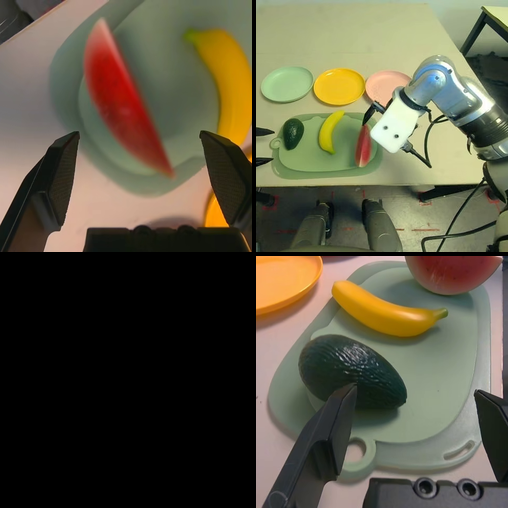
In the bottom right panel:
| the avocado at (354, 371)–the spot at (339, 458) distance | 3.0 inches |
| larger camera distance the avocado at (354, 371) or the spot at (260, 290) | the spot at (260, 290) |
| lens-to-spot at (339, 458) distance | 3.6 inches |
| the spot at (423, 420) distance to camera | 7.3 inches |
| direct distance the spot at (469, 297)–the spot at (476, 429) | 7.8 inches |
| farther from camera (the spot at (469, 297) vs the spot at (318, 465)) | the spot at (469, 297) |
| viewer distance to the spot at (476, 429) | 7.1 inches |
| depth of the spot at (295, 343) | 9.9 inches |
